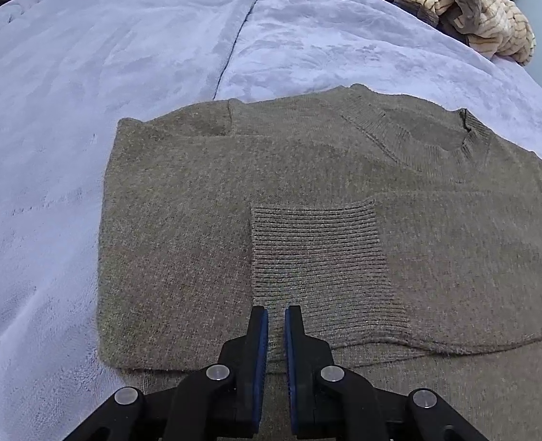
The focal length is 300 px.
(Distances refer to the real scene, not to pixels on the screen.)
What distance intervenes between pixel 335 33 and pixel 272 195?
281 millimetres

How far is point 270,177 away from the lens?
17.0 centimetres

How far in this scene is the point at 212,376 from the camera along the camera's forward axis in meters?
0.07

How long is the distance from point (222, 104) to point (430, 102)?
0.623 ft

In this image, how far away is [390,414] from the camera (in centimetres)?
6.1

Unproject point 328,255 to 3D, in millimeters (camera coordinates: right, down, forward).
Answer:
(30, 18, 150)

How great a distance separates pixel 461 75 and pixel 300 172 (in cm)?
29.1

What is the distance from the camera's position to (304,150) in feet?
0.60

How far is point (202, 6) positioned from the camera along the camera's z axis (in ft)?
1.11

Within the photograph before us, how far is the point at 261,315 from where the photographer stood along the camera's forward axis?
0.11m

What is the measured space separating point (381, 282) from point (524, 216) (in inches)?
6.49

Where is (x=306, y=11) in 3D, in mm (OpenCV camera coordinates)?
(50, -306, 353)

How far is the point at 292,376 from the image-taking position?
0.08 meters

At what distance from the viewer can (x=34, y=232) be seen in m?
0.15

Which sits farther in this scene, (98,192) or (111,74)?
(111,74)

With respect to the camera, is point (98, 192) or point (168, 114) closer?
point (98, 192)

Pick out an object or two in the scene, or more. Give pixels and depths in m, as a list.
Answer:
- lilac blanket (35, 151): 0.174 m
- brown sweater (323, 218): 0.160 m

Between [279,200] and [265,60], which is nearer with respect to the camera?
[279,200]
